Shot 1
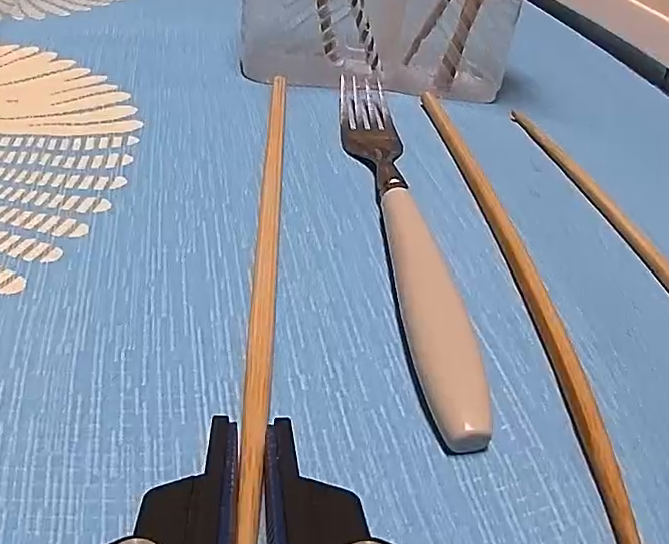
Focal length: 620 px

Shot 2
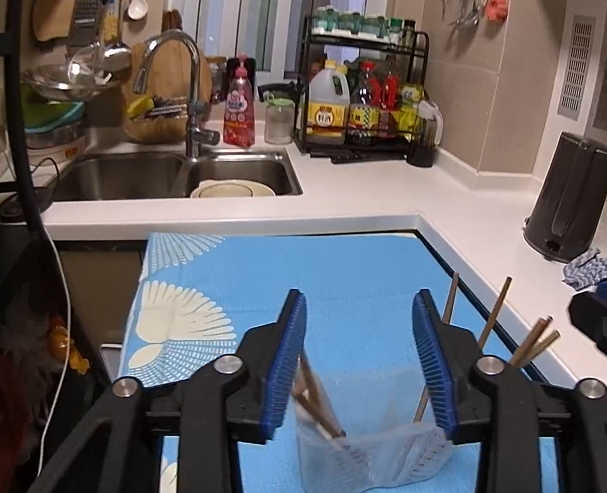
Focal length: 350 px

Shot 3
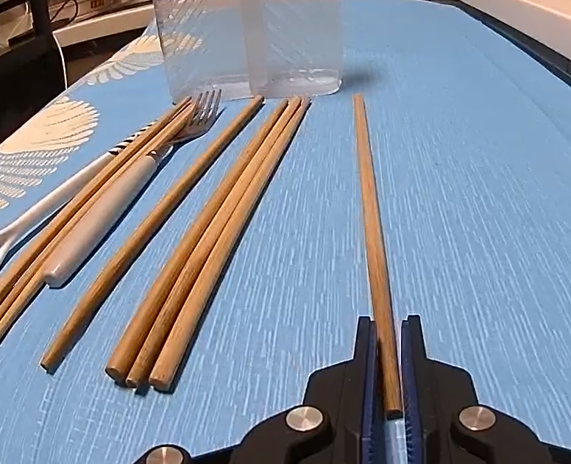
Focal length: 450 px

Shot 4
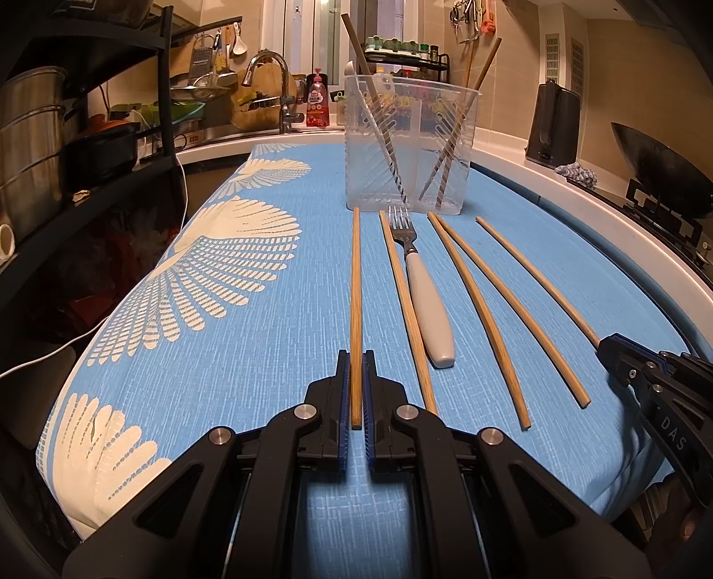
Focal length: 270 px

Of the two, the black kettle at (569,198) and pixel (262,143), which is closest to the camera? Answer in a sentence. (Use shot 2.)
Between the black kettle at (569,198) and pixel (262,143), the one closer to the camera is the black kettle at (569,198).
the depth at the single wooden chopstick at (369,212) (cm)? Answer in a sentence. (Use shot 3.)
The depth of the single wooden chopstick at (369,212) is 19.0 cm.
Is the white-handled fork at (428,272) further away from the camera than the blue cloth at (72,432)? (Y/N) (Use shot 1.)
Y
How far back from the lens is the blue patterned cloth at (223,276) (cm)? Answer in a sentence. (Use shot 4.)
In camera coordinates, the blue patterned cloth at (223,276) has a depth of 19.1 cm.
